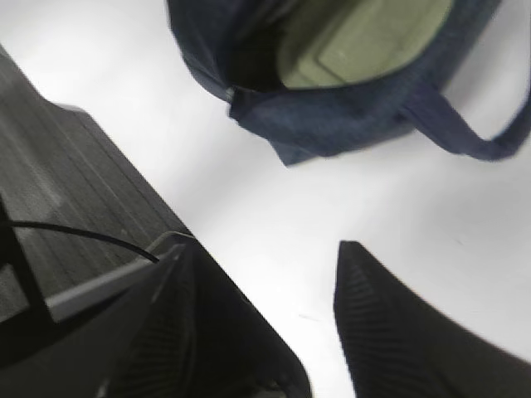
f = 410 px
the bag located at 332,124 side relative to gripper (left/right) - right
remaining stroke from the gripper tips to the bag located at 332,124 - 2.8 in
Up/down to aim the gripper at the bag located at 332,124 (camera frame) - up
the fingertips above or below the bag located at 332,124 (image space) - below
